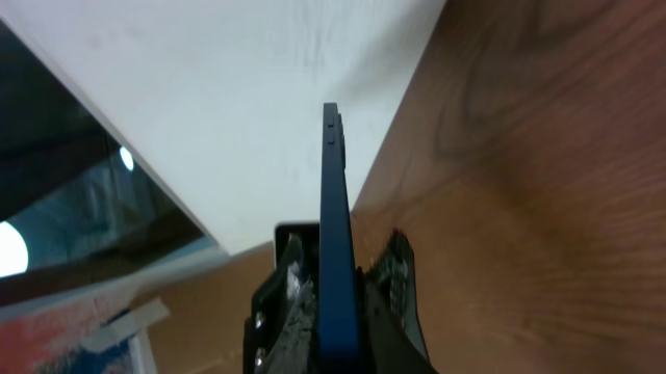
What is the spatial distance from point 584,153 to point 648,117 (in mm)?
51

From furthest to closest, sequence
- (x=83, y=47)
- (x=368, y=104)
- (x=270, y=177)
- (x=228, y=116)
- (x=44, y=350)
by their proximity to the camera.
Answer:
(x=44, y=350) > (x=270, y=177) > (x=368, y=104) > (x=228, y=116) > (x=83, y=47)

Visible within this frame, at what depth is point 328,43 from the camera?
1.092 ft

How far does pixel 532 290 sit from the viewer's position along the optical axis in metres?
0.368

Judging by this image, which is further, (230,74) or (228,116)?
(228,116)

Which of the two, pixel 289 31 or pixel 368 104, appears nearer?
pixel 289 31

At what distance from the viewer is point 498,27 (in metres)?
0.296

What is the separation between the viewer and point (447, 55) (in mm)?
369

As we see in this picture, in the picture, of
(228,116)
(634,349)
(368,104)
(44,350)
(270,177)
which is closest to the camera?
(634,349)

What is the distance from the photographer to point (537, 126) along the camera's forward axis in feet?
0.961

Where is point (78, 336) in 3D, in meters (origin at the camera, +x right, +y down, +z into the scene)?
(-0.575, 0.345, 0.765)

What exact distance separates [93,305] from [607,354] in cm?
96.2

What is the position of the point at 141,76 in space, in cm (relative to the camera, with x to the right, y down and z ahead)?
(-16.1, -9.3, 28.6)

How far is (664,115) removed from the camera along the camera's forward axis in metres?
0.207

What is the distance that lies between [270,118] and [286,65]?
0.277 ft

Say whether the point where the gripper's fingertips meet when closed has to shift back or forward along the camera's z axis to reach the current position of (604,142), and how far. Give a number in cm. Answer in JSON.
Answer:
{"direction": "forward", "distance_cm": 15.0}

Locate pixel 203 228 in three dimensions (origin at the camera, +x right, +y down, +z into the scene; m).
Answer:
(-0.248, 0.084, 0.662)

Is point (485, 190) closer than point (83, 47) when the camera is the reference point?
No

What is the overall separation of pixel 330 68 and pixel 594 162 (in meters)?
0.256

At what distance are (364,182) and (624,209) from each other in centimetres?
53.2

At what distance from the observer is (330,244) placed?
0.295 feet

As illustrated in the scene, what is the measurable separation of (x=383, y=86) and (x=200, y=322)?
2.371 feet

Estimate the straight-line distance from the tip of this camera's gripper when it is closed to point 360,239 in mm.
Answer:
858

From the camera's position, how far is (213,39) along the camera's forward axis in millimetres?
281

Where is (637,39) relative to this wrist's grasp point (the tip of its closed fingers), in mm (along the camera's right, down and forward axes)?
(190, -125, 113)

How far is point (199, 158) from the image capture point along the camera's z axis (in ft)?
1.408

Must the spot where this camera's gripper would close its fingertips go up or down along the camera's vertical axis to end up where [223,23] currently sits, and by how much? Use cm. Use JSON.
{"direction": "up", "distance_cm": 16.6}
